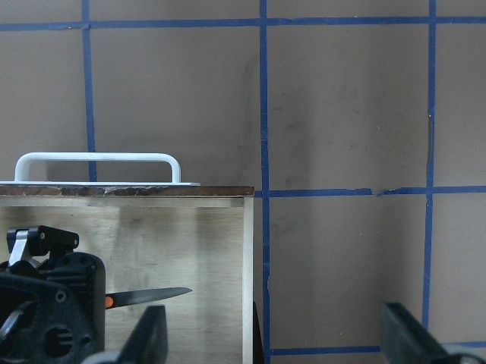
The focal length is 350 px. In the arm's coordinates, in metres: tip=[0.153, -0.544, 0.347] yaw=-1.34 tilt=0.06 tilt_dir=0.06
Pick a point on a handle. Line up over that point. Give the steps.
Handle: at (26, 161)
Where the gripper would land: (255, 233)
Error right in the picture ≈ -0.233 m
Error up in the picture ≈ 0.076 m
Picture right, in the arm's axes = (cos(yaw), sin(yaw)) = (cos(-1.34), sin(-1.34)) = (0.229, -0.973)
Picture up, in the arm's axes = (-sin(yaw), cos(yaw)) = (0.973, 0.229)
Move = error right * picture right + error up * picture up = -0.233 * (0.229, -0.973) + 0.076 * (0.973, 0.229) = (0.021, 0.244) m
New position = tip + move = (0.153, -0.544) + (0.021, 0.244) = (0.174, -0.300) m
Length of the move = sqrt(0.021^2 + 0.244^2) = 0.245 m
Already lined up (within 0.02 m)? 0.245 >= 0.02, so no
